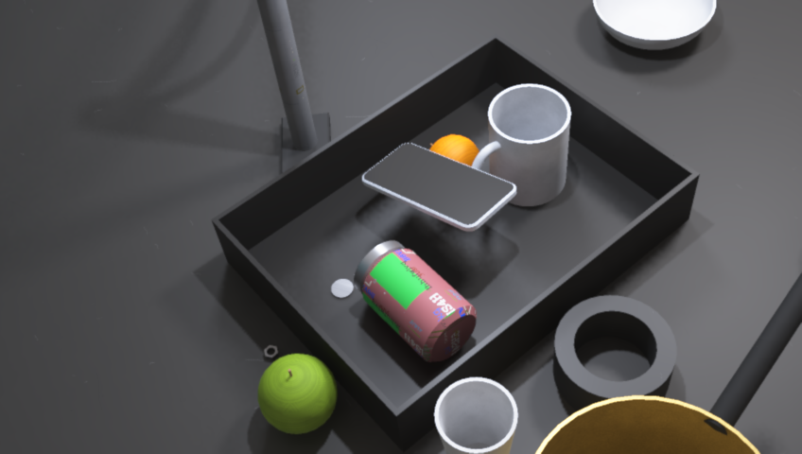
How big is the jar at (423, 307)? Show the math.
Real span ≈ 13.0 cm
Opposite edges: (367, 253), (462, 346)
Span in the image = √((462 - 367)² + (346 - 253)²) = 133 px
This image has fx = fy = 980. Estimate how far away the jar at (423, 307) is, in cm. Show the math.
Depth = focal length · real span / span in the image = 980 · 13.0 / 133 = 95.8 cm
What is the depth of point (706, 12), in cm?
120.6
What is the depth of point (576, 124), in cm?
110.8
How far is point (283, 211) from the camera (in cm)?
107.0
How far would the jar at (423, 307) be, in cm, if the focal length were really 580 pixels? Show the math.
Depth = focal length · real span / span in the image = 580 · 13.0 / 133 = 56.7 cm
